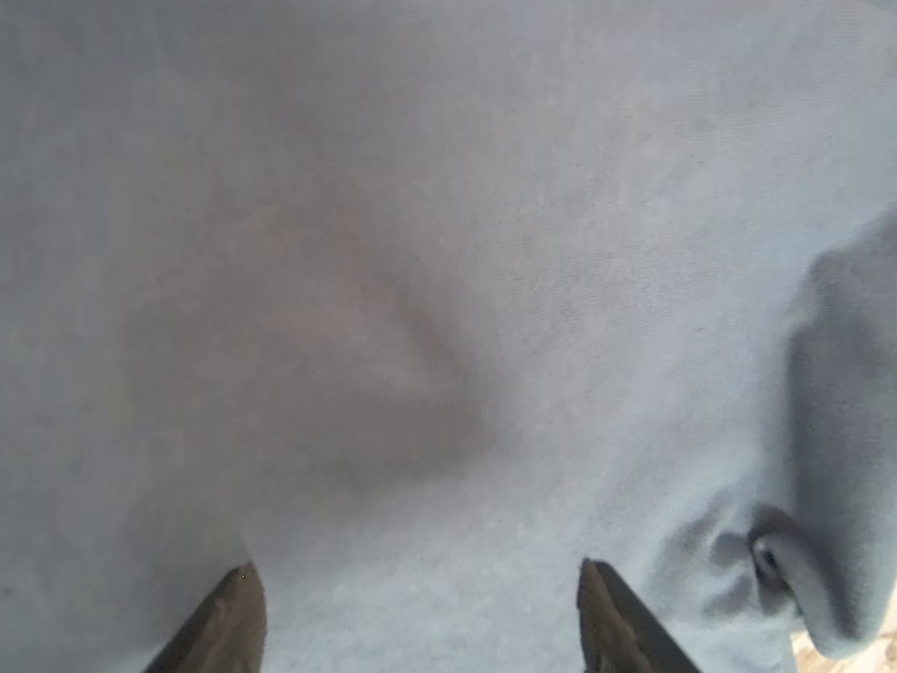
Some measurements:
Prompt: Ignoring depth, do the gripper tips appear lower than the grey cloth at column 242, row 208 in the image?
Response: Yes.

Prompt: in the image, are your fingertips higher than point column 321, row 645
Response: Yes.

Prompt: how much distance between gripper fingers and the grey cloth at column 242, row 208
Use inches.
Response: 2.9 inches.

